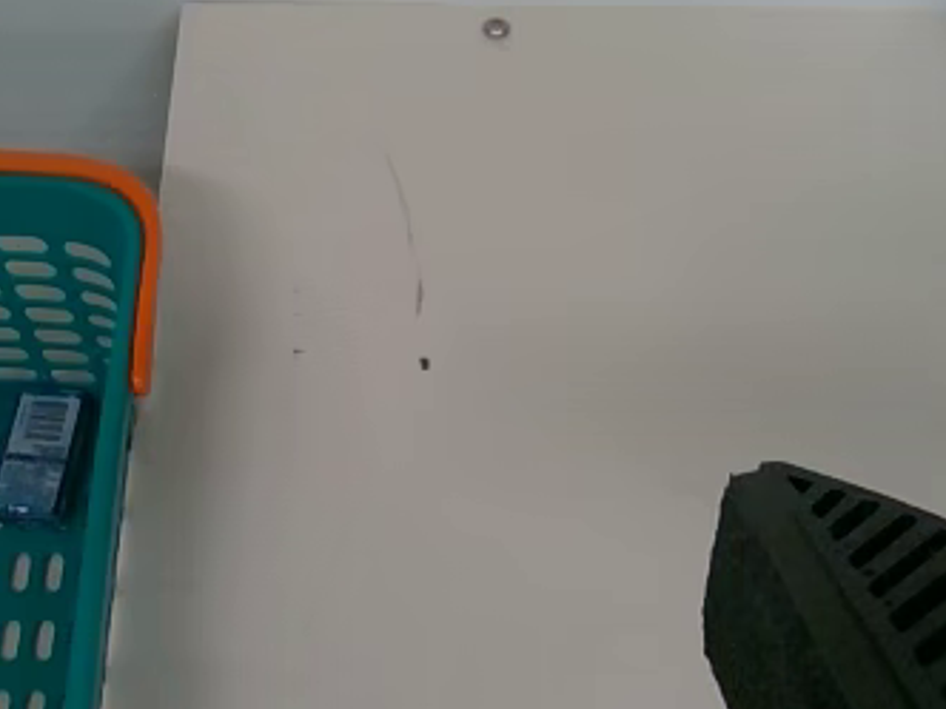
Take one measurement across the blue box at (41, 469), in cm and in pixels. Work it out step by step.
Physical span ~ 7.4 cm
Opposite edges: (28, 522), (60, 395)
Apparent span = sqrt((60 - 28)**2 + (522 - 395)**2) = 131 px
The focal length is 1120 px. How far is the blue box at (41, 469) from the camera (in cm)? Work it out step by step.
Distance = focal length * physical span / apparent span = 1120 * 7.4 / 131 = 63.3 cm
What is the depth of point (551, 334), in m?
0.510
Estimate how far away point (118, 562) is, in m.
0.459
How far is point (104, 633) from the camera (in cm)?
40.0
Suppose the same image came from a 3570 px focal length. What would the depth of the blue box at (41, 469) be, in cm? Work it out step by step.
Distance = focal length * physical span / apparent span = 3570 * 7.4 / 131 = 201.7 cm
